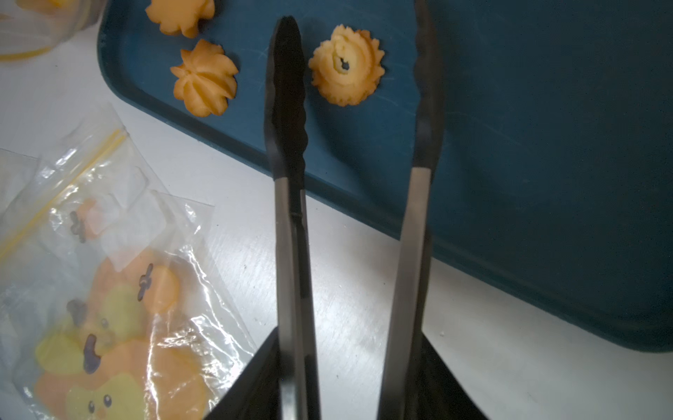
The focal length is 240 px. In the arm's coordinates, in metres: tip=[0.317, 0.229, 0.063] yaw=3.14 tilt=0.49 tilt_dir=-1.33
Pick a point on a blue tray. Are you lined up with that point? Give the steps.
Blue tray: at (552, 203)
Where the gripper would land: (353, 293)
Offset right in the picture ≈ 0.109 m
Offset up in the picture ≈ 0.053 m
Picture right, in the arm's axes = (cos(yaw), sin(yaw)) = (cos(3.14), sin(3.14)) = (-1.000, 0.002)
Picture up, in the arm's axes = (-sin(yaw), cos(yaw)) = (-0.002, -1.000)
Move = offset right · picture right + offset up · picture up = 0.109 · (-1.000, 0.002) + 0.053 · (-0.002, -1.000) = (-0.109, -0.053) m
Target = tip + move = (0.317, 0.229) + (-0.109, -0.053) = (0.208, 0.176) m
Distance to move = √((-0.109)² + (-0.053)²) = 0.121 m
Lined up (within 0.02 m)? 0.121 ≥ 0.02, so no
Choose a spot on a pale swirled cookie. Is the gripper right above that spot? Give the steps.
Pale swirled cookie: at (344, 63)
Where the gripper would land: (353, 293)
Offset right in the picture ≈ -0.005 m
Offset up in the picture ≈ 0.128 m
Picture right, in the arm's axes = (cos(yaw), sin(yaw)) = (cos(3.14), sin(3.14)) = (-1.000, 0.002)
Picture up, in the arm's axes = (-sin(yaw), cos(yaw)) = (-0.002, -1.000)
Move = offset right · picture right + offset up · picture up = -0.005 · (-1.000, 0.002) + 0.128 · (-0.002, -1.000) = (0.005, -0.128) m
Target = tip + move = (0.317, 0.229) + (0.005, -0.128) = (0.322, 0.101) m
Distance to move = √(0.005² + (-0.128)²) = 0.128 m
Lined up (within 0.02 m)? 0.128 ≥ 0.02, so no
